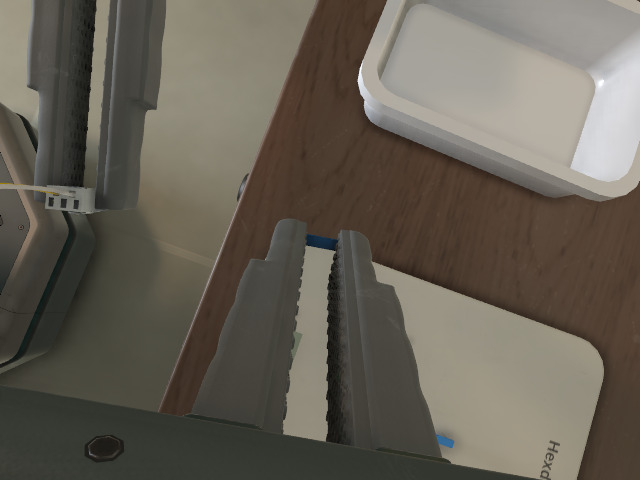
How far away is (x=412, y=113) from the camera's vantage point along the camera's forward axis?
0.968 ft

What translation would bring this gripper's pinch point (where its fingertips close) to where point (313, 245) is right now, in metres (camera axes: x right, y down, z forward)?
(-0.002, -0.003, -0.004)

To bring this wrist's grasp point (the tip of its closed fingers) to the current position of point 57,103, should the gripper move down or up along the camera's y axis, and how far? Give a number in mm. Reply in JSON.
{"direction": "up", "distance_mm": 59}

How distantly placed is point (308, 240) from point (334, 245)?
0.010 metres

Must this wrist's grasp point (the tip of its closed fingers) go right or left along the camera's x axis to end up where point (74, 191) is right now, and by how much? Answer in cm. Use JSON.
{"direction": "left", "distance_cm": 9.3}

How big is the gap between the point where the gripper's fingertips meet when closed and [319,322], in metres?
0.118

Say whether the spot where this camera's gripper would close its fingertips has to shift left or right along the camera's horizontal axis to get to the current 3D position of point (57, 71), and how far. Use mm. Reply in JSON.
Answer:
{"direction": "left", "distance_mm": 101}

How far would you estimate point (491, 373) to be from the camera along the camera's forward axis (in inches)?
12.73

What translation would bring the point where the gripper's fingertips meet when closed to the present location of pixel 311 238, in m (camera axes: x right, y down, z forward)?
(-0.002, -0.006, -0.004)

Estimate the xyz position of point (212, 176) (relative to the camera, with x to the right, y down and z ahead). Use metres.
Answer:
(-0.230, -0.136, 1.148)

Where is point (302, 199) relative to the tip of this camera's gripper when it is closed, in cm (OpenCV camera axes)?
(-1.0, -3.1, 13.6)

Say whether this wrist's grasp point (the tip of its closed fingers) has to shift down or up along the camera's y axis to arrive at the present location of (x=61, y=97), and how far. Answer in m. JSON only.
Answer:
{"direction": "up", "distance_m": 0.061}

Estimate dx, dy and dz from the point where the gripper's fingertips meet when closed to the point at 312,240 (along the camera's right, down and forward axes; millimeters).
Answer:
(-2, -5, -4)

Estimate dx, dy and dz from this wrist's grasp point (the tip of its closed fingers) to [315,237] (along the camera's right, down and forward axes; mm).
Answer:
(-1, -6, -4)

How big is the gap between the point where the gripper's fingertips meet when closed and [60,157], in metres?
0.108

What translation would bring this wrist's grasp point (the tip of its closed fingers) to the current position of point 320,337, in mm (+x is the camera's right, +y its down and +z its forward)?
(1, 52, 109)

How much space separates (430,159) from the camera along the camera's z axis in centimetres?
35.6

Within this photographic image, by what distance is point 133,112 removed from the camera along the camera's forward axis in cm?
21.5
